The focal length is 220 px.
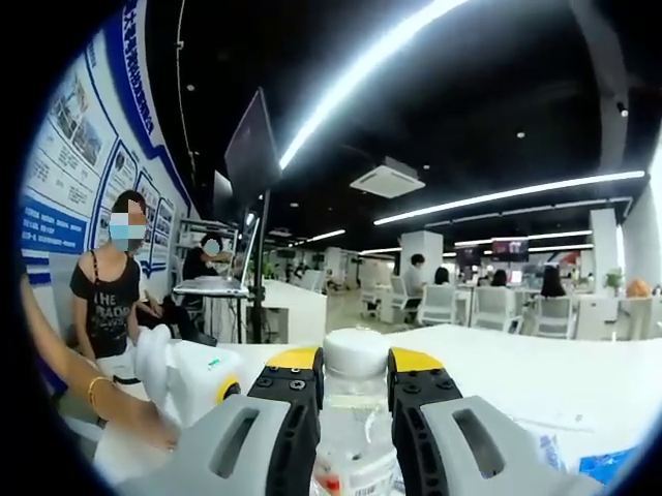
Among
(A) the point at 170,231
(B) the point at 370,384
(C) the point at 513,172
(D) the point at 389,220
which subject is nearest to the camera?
(B) the point at 370,384

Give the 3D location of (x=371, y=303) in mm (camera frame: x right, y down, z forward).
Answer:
(438, 1090, 4491)

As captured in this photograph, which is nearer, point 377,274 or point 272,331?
point 272,331

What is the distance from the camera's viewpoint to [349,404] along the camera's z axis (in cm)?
9.1

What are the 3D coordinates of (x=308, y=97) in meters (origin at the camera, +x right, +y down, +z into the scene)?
(-0.481, -1.752, 2.025)

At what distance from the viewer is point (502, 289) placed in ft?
6.697

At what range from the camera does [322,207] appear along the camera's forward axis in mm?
5403

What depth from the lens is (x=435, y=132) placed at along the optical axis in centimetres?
248.8

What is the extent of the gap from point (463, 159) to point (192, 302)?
406.1 centimetres

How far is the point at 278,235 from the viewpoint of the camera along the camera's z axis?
17.311 ft

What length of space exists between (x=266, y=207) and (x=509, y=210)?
5.057 meters

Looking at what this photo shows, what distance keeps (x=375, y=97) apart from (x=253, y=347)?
2.622 m

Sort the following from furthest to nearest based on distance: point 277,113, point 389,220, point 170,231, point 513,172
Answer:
point 389,220, point 170,231, point 513,172, point 277,113

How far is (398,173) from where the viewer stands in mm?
3208

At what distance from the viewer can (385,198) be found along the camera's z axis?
4.622m

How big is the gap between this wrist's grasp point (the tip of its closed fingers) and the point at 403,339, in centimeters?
72.2

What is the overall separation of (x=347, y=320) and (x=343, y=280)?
61.42 inches

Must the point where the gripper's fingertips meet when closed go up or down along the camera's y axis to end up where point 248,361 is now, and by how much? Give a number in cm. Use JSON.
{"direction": "down", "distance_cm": 21.3}

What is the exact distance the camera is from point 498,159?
266.2 cm

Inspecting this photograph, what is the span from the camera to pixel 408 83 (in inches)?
70.33

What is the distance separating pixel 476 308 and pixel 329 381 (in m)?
2.784

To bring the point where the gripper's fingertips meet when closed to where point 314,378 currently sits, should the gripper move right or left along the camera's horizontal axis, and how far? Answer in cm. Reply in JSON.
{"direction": "left", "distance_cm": 2.6}

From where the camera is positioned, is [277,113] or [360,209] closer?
[277,113]

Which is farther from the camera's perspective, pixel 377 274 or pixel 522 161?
pixel 377 274

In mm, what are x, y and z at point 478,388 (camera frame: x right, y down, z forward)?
(270, 291, 340)

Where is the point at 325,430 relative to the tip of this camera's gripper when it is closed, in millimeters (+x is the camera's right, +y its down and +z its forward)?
(-47, 194, 100)

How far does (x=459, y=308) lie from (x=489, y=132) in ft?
8.374
